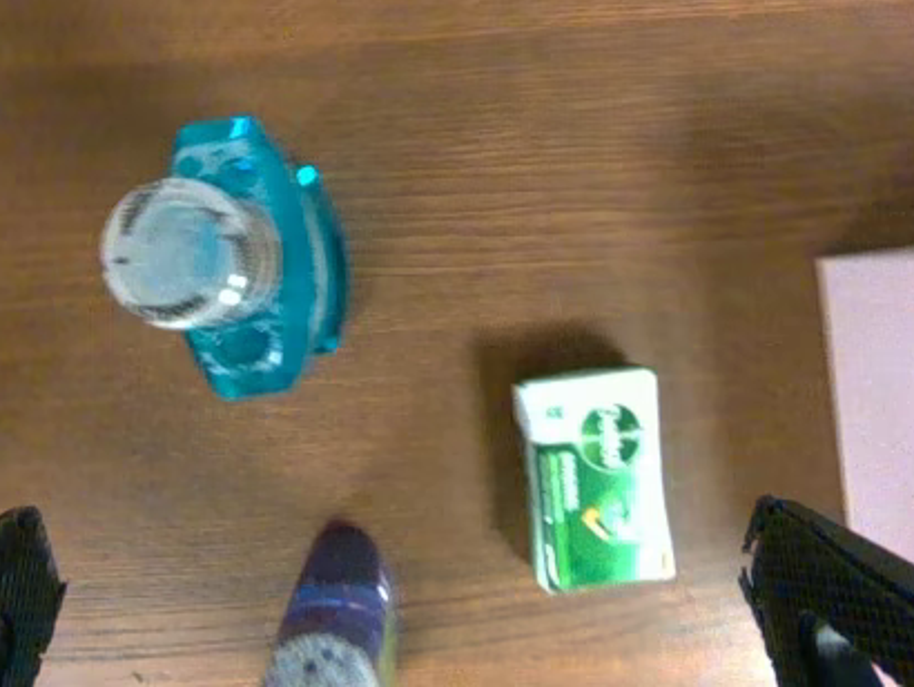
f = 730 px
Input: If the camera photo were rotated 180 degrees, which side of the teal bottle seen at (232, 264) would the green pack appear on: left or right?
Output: left
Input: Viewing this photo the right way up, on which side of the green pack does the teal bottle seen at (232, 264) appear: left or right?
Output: left
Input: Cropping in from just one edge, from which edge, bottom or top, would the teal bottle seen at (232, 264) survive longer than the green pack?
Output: bottom
